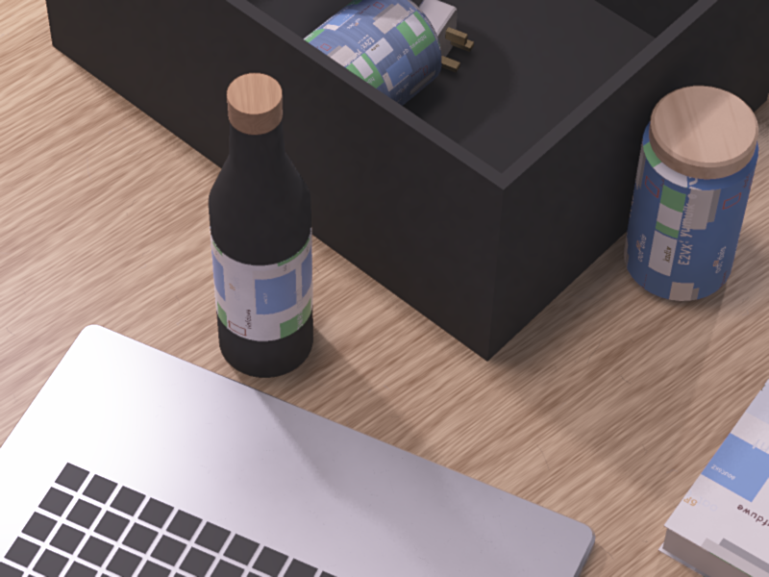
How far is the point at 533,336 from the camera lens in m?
1.382

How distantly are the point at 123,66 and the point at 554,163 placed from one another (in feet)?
1.142

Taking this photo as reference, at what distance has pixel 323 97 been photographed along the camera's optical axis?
4.299ft

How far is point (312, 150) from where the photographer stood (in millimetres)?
1359

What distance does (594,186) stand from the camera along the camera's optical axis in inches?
52.83

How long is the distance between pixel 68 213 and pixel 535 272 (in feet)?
1.042

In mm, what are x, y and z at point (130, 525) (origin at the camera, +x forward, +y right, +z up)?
(1280, -150, -139)

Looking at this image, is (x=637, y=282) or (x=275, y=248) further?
(x=637, y=282)

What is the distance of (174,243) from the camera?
56.00 inches

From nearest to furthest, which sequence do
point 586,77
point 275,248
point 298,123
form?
point 275,248 → point 298,123 → point 586,77

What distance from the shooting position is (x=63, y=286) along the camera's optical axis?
4.594 ft

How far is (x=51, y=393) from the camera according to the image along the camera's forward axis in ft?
4.381

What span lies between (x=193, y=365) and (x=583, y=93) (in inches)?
13.79

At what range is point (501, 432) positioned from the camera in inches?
52.68

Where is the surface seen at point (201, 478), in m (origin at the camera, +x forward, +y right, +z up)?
(1.300, -0.109, -0.113)

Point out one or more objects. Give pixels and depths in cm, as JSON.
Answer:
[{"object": "bottle", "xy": [260, 238], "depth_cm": 124.8}]

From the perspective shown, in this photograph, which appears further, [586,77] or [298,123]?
[586,77]

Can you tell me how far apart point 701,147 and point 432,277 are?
0.608ft
